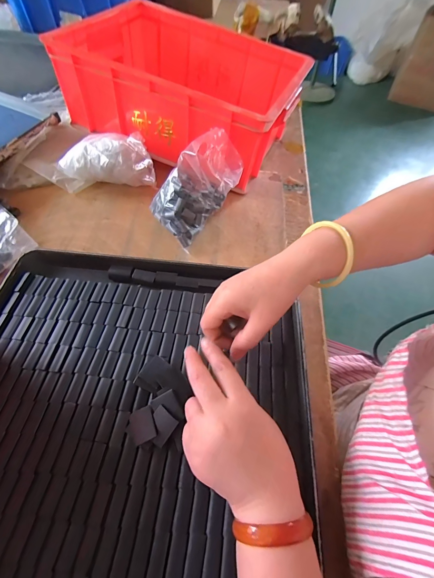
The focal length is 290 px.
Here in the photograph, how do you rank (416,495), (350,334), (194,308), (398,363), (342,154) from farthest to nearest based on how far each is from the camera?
1. (342,154)
2. (350,334)
3. (194,308)
4. (398,363)
5. (416,495)

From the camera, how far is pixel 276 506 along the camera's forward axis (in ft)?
0.69

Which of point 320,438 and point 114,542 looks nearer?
point 114,542

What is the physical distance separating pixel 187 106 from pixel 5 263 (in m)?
0.36

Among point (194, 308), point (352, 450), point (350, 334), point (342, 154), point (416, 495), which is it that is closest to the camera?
point (416, 495)

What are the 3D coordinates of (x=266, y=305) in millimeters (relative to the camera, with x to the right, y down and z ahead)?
(47, 16, 273)

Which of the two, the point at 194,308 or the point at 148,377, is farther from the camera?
the point at 194,308

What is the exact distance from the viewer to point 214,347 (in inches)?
11.01

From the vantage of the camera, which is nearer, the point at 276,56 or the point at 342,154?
the point at 276,56

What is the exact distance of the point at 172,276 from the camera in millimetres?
410

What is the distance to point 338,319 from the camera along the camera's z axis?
1.26 meters

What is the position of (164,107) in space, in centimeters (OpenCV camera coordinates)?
(-8.4, -29.4, 46.6)

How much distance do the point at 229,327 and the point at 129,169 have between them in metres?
0.33

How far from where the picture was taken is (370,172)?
1.89m

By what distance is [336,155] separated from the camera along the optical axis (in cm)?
191.5

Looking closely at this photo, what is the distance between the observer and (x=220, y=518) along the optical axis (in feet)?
0.86

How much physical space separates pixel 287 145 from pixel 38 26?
3.099 feet

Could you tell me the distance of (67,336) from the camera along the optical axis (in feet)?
1.14

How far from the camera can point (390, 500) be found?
0.690 feet

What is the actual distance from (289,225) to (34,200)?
450mm

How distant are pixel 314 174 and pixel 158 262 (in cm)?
162.2

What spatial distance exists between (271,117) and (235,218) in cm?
16.0

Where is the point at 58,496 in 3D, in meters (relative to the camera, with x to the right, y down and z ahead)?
(-0.143, 0.188, 0.260)
